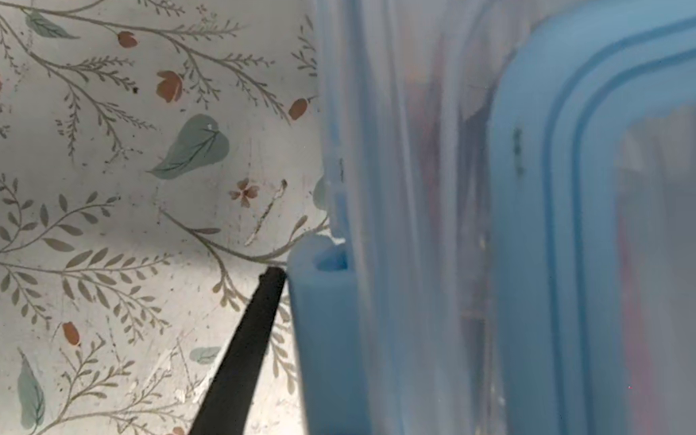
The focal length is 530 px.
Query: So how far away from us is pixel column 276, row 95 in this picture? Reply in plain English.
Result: The camera is 0.206 metres from pixel column 276, row 95.
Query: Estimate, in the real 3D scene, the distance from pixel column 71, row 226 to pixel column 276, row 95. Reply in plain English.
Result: Just about 0.099 metres.
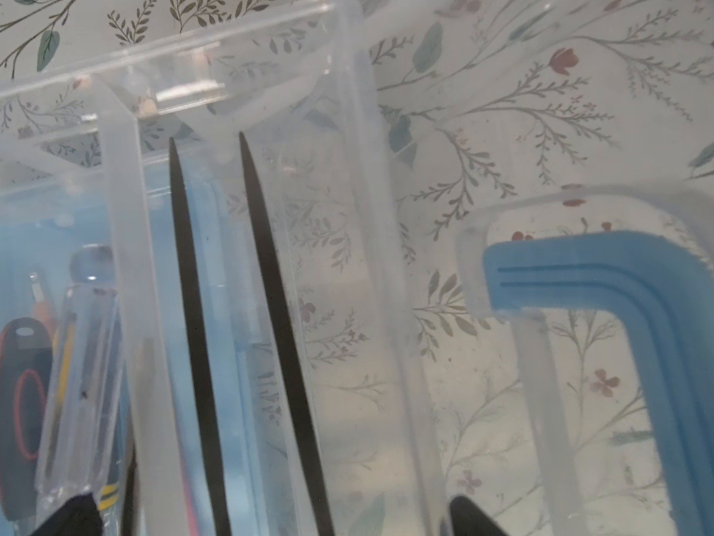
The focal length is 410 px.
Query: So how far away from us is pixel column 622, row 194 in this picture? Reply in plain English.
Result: The camera is 0.265 metres from pixel column 622, row 194.
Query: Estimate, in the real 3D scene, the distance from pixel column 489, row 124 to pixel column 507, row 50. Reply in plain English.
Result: Just about 0.043 metres.
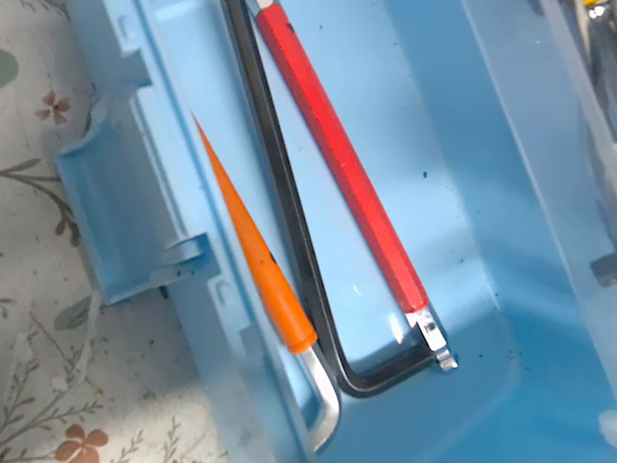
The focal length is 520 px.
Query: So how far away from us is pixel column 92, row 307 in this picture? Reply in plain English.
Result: The camera is 0.162 metres from pixel column 92, row 307.
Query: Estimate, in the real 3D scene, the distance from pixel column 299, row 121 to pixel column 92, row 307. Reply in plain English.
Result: Just about 0.104 metres.
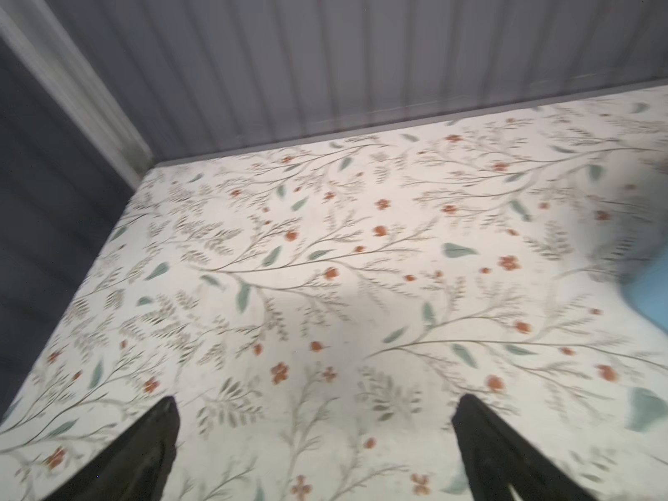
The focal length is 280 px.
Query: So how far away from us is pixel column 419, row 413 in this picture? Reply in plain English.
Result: The camera is 0.219 metres from pixel column 419, row 413.
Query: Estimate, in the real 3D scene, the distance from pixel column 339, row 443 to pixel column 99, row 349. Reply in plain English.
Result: Just about 0.272 metres.
